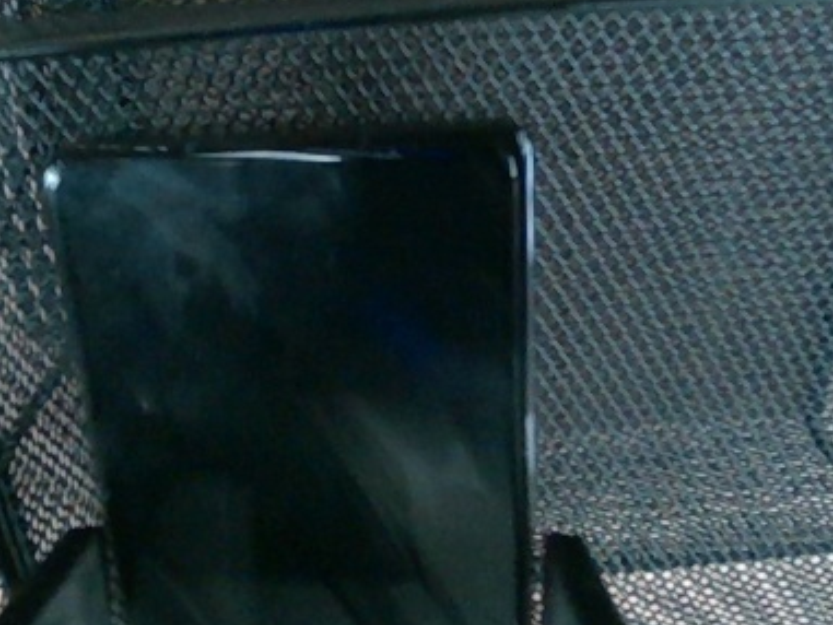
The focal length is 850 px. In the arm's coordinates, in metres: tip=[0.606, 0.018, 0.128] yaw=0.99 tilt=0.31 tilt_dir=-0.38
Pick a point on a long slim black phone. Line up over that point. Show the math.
Long slim black phone: pixel (298, 425)
Where the gripper would land: (332, 560)
Offset right in the image ≈ -0.005 m
Offset up in the image ≈ 0.040 m
Image right, in the arm's axes = (cos(yaw), sin(yaw)) = (cos(0.99), sin(0.99)) = (0.549, 0.836)
Image up, in the arm's axes = (-sin(yaw), cos(yaw)) = (-0.836, 0.549)
Move = offset right · image right + offset up · image up = -0.005 · (0.549, 0.836) + 0.040 · (-0.836, 0.549) = (-0.036, 0.018) m
New position = tip + move = (0.606, 0.018) + (-0.036, 0.018) = (0.570, 0.036) m
Distance to move = √((-0.036)² + 0.018²) = 0.040 m
Lined up to begin with (within 0.02 m)? 0.040 ≥ 0.02, so no
